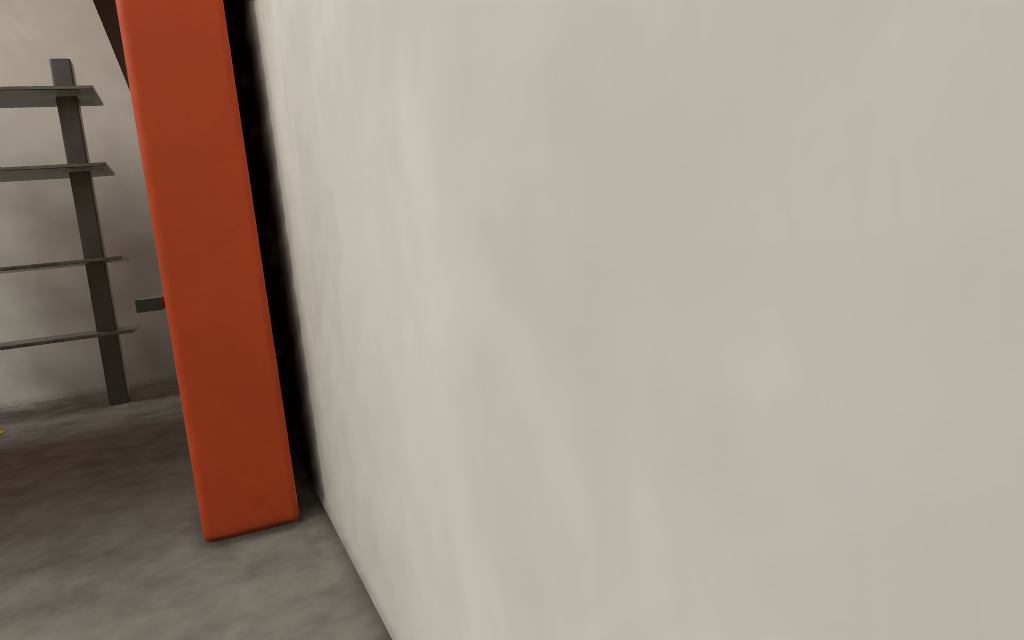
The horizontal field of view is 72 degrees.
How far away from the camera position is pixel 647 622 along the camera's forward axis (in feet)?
1.33

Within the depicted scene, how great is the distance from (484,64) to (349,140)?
0.49 m

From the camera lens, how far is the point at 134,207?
4574 millimetres

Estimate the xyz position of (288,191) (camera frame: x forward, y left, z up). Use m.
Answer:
(1.633, 0.517, 0.297)

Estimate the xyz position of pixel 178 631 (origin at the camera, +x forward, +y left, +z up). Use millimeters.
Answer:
(1325, 625, -584)

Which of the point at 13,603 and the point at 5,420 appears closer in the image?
the point at 13,603

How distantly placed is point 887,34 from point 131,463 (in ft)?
9.57

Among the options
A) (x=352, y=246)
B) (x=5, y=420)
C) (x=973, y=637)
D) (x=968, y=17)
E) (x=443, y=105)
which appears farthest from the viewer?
(x=5, y=420)

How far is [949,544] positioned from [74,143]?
4.51 m

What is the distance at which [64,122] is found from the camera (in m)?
3.81

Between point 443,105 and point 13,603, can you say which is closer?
point 443,105

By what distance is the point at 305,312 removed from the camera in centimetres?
166.9

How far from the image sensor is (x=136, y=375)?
4.63 metres

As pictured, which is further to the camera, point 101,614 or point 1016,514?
point 101,614

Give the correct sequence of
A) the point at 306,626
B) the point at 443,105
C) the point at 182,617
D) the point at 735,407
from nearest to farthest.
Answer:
the point at 735,407 → the point at 443,105 → the point at 306,626 → the point at 182,617

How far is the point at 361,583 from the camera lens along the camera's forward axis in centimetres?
143.8

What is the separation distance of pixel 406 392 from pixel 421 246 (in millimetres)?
223

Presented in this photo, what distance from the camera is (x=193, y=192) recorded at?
1.68 m

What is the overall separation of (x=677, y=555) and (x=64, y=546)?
198.7 centimetres

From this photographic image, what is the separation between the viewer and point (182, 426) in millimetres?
3186

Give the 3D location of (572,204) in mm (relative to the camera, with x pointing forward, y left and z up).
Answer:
(414, -35, 68)

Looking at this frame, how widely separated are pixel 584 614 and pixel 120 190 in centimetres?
490.9

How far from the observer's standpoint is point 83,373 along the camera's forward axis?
4.51 metres
